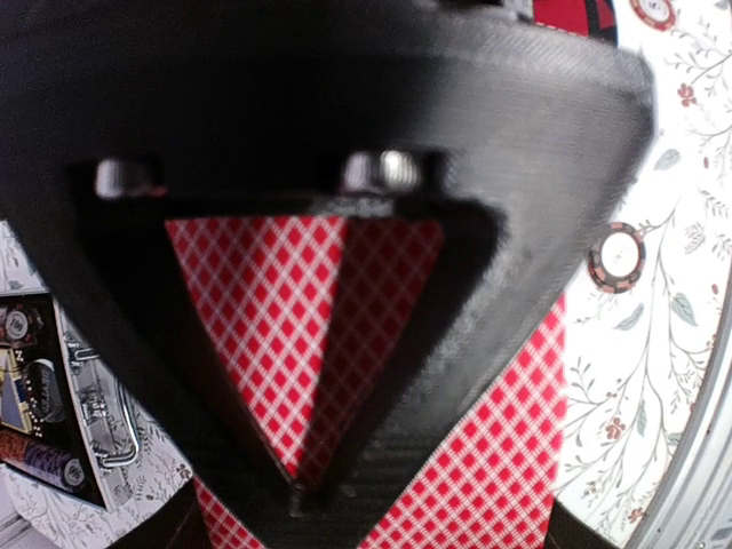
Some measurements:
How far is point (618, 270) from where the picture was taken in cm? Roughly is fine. 20 centimetres
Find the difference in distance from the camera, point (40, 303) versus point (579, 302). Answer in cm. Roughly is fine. 4 centimetres
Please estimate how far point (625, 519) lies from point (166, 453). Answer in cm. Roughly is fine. 37 centimetres
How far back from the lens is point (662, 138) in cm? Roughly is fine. 20 centimetres
